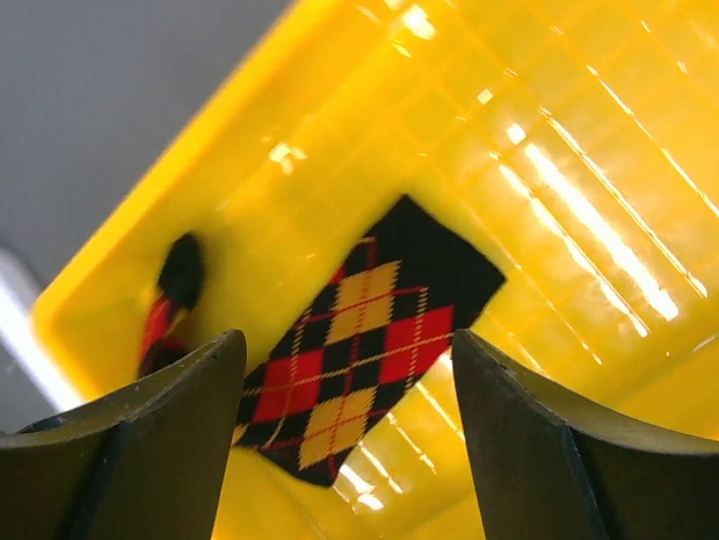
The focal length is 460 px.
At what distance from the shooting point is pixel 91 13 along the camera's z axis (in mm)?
278

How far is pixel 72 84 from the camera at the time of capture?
287 millimetres

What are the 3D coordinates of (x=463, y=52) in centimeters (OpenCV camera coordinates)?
(5.2, -10.8, 22.5)

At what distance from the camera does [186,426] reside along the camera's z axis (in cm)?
9.4

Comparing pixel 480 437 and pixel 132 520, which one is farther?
pixel 480 437

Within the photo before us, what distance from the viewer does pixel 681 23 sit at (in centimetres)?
20.3

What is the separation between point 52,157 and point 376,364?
24.8 centimetres

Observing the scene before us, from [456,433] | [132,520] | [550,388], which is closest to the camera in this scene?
[132,520]

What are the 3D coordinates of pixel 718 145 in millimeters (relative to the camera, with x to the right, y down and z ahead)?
(163, -56, 205)

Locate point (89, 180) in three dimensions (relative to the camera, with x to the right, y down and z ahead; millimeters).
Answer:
(-173, -57, 289)

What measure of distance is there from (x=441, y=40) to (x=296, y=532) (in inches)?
11.20

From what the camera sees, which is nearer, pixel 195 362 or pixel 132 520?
pixel 132 520

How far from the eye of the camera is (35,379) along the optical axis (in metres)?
0.319

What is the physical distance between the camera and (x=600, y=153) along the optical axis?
0.710 ft

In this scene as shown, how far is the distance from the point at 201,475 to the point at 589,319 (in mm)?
197

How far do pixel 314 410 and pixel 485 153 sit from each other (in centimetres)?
16.7

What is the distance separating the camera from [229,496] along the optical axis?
250 mm

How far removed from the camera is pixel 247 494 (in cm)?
25.9

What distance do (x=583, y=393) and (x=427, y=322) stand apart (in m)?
0.087

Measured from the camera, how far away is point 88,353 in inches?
9.54

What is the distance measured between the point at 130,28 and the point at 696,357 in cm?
35.8

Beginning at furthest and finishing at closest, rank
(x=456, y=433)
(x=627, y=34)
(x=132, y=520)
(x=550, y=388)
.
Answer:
1. (x=456, y=433)
2. (x=627, y=34)
3. (x=550, y=388)
4. (x=132, y=520)

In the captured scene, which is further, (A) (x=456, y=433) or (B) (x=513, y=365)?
(A) (x=456, y=433)
